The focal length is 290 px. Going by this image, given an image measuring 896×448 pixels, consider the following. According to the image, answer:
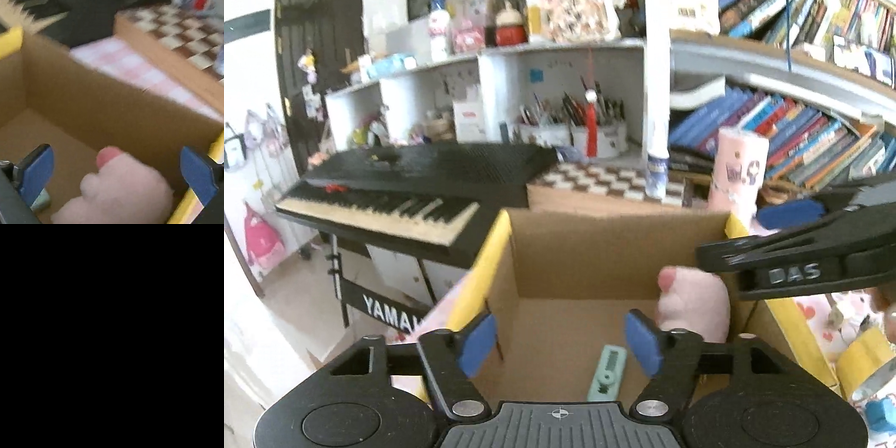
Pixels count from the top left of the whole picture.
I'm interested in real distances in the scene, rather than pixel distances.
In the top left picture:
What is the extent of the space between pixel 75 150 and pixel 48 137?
3.7cm

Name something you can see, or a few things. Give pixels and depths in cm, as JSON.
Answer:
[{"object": "pink plush toy", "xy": [123, 195], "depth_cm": 21.5}]

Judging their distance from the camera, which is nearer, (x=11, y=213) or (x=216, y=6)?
(x=11, y=213)

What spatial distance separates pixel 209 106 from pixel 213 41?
0.422 ft

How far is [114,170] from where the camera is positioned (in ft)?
0.735

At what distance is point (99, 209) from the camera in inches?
8.46

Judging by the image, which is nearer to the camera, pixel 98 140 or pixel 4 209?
pixel 4 209

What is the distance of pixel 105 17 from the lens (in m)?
0.513

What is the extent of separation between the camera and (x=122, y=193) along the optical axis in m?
0.216

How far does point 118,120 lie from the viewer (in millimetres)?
274

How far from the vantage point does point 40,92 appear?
0.333 metres

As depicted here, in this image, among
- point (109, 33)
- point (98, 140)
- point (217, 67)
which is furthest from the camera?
point (109, 33)

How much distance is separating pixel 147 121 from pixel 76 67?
0.084 meters

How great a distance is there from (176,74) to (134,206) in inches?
10.53

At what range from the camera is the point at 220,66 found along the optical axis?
0.389 metres

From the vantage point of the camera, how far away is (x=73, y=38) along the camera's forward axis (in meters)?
0.488

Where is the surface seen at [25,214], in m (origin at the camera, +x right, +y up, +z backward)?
(-0.021, -0.026, -0.067)

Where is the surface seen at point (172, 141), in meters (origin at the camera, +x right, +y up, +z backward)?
(0.052, -0.026, -0.246)
